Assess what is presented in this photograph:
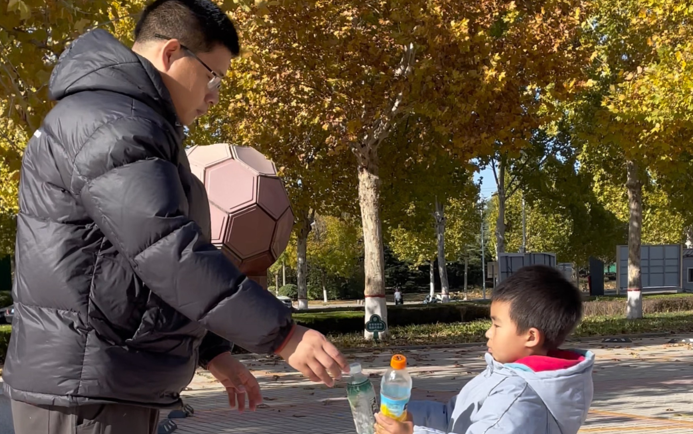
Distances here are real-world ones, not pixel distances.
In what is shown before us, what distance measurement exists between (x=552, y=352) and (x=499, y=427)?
441 millimetres

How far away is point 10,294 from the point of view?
4795 centimetres

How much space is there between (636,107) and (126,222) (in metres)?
21.0

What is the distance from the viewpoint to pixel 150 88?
2.63m

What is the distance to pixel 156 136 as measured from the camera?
2.47 meters

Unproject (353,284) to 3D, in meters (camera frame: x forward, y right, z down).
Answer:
(68.61, 0.53, 5.19)

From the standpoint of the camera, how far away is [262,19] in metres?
9.97

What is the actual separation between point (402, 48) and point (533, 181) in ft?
60.2

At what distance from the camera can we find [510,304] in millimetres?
3074

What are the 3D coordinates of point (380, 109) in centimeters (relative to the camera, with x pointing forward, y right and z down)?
(2076, 79, -249)

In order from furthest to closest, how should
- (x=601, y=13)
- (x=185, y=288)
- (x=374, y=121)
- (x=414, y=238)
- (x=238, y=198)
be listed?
1. (x=414, y=238)
2. (x=601, y=13)
3. (x=374, y=121)
4. (x=238, y=198)
5. (x=185, y=288)

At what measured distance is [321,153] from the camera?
1149 inches

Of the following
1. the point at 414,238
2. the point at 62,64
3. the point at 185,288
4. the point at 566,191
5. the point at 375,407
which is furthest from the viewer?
the point at 414,238

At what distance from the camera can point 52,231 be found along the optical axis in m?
2.50

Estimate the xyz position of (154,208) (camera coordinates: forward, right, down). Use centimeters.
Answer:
(231, -50, -2)

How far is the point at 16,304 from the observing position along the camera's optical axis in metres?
2.62

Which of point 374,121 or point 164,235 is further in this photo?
point 374,121

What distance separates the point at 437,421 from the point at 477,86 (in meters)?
16.5

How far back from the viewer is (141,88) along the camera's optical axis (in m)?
2.60

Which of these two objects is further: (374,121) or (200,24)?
(374,121)

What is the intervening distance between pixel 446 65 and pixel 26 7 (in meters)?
13.0

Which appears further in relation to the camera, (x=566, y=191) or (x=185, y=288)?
(x=566, y=191)

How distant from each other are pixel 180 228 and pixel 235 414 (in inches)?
342
